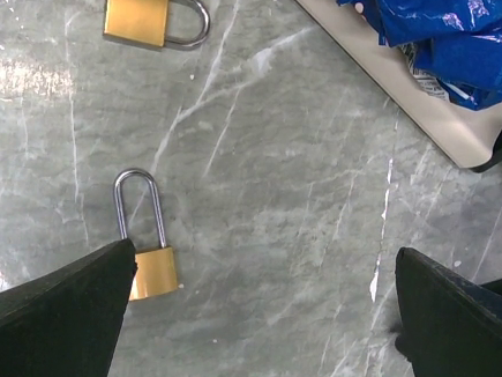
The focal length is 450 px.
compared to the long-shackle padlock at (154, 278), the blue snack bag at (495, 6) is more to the right in this shot.
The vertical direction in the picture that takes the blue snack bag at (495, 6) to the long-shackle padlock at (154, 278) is down.
